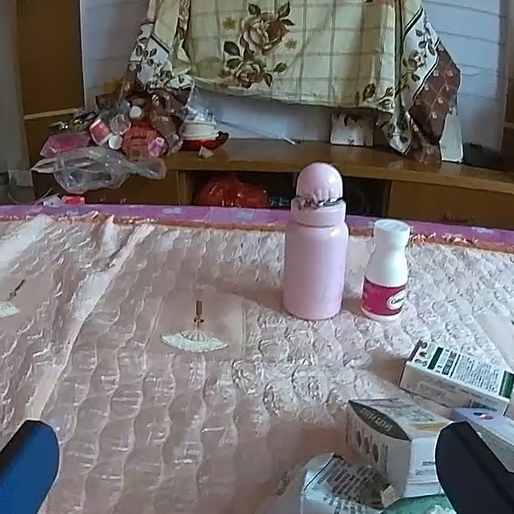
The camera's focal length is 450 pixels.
(1) If you packed items into a bag while scanning the picture left to right, would the paper leaflet at pixel (302, 510) go in after the white pill bottle at pixel (386, 271)?
Solution: no
(2) Which of the paper leaflet at pixel (302, 510) or the pink bottle at pixel (316, 253) would a ball rolled straight from the camera at constant speed take longer to hit, if aimed at each in turn?
Solution: the pink bottle
(3) Turn this picture through a full turn: is the white pill bottle at pixel (386, 271) then on the right or left of it?
Solution: right
(4) Considering only the paper leaflet at pixel (302, 510) and the pink bottle at pixel (316, 253), is the paper leaflet at pixel (302, 510) in the foreground or the background?
Solution: the foreground
